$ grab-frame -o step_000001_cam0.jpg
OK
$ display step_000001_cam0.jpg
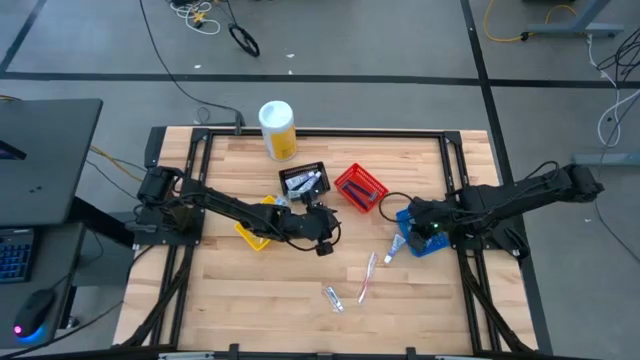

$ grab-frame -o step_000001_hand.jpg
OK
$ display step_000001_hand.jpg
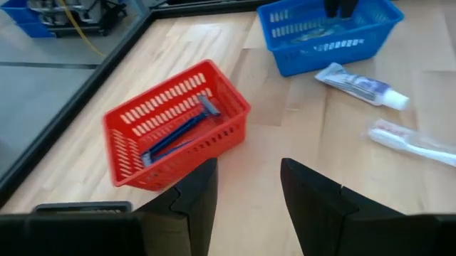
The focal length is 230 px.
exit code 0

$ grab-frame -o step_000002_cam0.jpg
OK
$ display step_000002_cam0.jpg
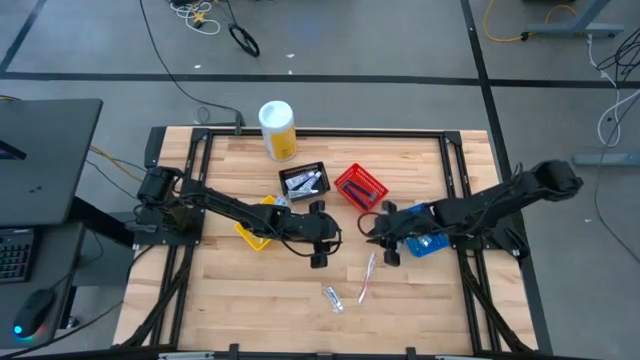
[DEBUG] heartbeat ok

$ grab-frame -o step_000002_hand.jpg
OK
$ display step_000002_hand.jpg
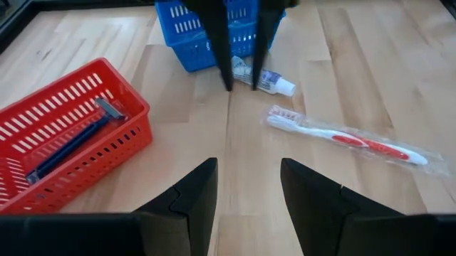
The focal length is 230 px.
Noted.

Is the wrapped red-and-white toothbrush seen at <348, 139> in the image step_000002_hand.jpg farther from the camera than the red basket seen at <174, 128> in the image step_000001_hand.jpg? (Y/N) N
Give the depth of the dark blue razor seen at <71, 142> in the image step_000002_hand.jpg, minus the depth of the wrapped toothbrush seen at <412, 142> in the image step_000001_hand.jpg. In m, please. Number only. 0.036
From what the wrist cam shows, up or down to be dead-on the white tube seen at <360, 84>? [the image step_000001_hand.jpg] up
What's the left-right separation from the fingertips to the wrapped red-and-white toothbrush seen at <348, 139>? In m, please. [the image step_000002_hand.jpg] 0.113 to the right
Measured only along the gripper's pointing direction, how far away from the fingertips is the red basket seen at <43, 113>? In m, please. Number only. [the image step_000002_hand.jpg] 0.147
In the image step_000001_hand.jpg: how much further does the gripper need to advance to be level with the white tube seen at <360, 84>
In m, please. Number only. 0.166
